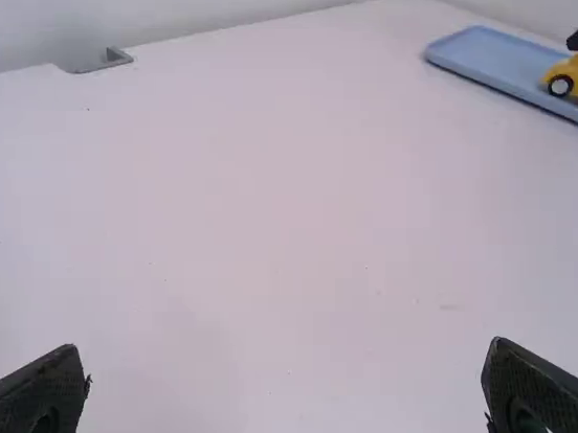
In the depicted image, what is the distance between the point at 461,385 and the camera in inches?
7.81

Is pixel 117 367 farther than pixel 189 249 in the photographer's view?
No

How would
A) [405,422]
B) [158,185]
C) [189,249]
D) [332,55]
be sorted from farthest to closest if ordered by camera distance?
1. [332,55]
2. [158,185]
3. [189,249]
4. [405,422]

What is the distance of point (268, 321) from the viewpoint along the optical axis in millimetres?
204

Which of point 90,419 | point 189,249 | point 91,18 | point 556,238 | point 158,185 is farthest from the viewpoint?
point 91,18

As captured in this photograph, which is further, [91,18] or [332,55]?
[332,55]

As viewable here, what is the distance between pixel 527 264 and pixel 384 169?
0.398 feet

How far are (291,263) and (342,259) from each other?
0.03m

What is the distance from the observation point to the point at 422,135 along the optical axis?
390mm

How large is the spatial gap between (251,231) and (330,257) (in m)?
0.05

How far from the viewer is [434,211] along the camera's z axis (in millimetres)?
301

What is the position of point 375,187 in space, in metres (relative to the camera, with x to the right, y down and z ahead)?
(0.065, -0.022, 0.309)

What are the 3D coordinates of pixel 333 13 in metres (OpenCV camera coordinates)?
(0.072, -0.330, 0.658)

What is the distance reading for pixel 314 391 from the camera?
0.596 ft

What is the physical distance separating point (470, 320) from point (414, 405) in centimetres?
6.9

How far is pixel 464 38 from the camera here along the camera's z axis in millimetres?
669

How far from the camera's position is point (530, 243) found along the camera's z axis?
296 mm

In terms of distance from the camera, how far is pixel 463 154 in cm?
37.8

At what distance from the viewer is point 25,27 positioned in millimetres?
347

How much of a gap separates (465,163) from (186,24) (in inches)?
13.86

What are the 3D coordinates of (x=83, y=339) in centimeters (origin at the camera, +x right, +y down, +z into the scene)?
(-9.1, 5.4, 17.8)

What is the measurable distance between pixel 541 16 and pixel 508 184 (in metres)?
0.58

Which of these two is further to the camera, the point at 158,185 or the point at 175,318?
the point at 158,185
